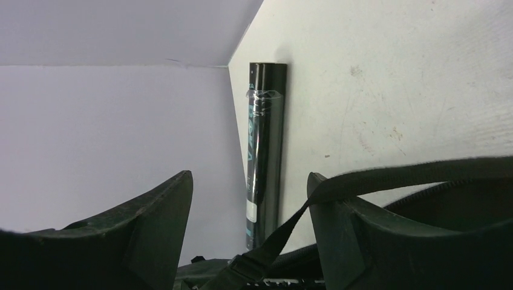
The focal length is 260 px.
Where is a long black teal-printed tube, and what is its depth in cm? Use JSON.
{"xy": [268, 74], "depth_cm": 45.9}
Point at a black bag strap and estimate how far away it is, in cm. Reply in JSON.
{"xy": [432, 175], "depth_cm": 22.5}
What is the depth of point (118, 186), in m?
0.663
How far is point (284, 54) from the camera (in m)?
0.495
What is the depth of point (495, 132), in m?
0.197
